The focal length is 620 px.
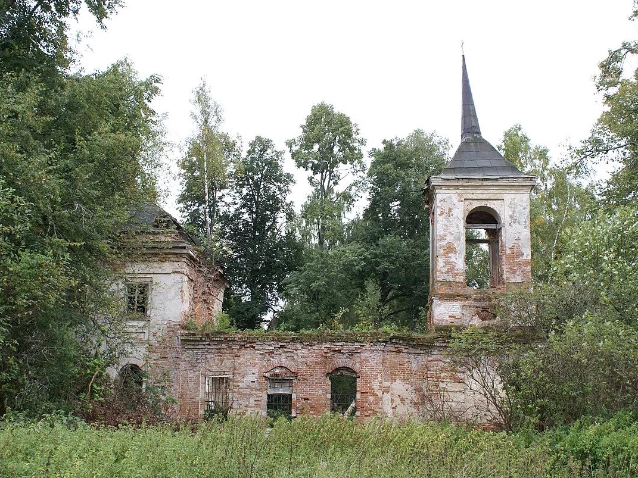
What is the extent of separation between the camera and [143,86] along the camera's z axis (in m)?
16.7

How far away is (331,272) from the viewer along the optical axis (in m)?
26.9

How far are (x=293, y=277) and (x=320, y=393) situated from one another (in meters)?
11.5

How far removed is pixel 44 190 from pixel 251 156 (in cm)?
2049

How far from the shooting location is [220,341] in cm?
1760

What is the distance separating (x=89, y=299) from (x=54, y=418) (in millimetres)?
3549

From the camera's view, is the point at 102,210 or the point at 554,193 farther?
the point at 554,193

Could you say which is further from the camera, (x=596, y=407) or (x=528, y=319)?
(x=528, y=319)

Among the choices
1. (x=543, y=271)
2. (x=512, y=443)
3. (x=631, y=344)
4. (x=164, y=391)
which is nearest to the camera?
(x=512, y=443)

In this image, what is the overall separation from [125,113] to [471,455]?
1210 centimetres

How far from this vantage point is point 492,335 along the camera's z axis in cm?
1428

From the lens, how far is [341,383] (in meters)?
24.2

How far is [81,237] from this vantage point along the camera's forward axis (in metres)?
14.1

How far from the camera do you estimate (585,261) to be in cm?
1372

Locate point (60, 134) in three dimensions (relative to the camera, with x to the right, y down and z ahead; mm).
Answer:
(-6119, -2467, 14706)

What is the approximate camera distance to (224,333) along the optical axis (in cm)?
1755

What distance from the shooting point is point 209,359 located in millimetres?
17607

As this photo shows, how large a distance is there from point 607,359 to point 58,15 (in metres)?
14.7

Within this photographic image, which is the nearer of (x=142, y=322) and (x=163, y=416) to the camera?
(x=163, y=416)

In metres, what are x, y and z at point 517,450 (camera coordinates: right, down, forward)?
(2.98, 3.18, 9.43)

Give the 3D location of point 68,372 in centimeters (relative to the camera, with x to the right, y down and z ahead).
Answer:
(-555, 297, 1378)

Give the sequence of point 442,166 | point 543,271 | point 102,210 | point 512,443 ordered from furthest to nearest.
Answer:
point 442,166
point 543,271
point 102,210
point 512,443

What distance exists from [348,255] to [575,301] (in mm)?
13593
